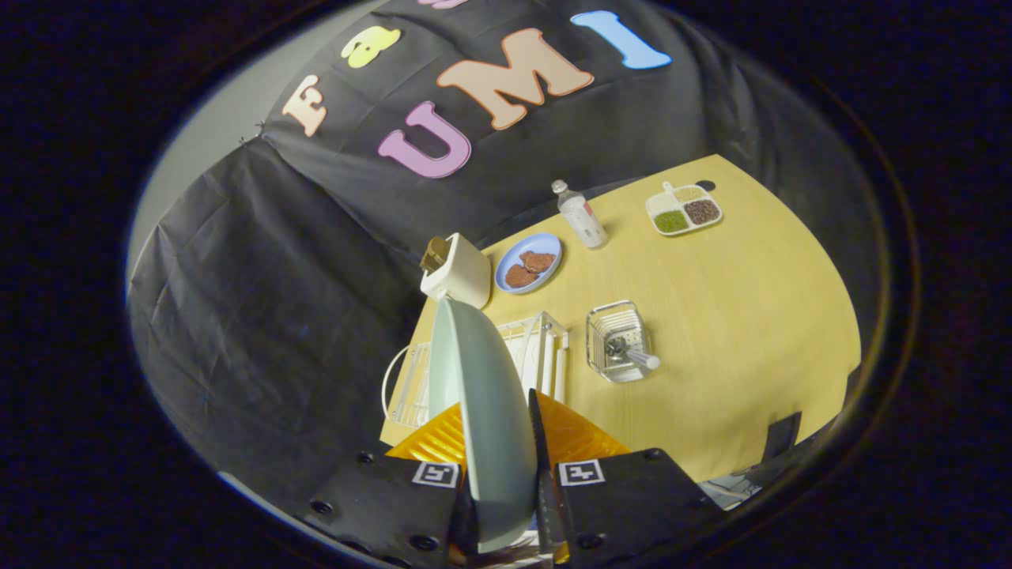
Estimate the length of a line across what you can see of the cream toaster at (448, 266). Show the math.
Physical size ≈ 20.6 cm
Edge pixels: (421, 261), (492, 276)
Size in pixels = √((492 - 421)² + (276 - 261)²) = 73 px
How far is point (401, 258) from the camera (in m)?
1.108
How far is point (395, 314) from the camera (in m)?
1.023
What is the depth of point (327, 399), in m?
0.722
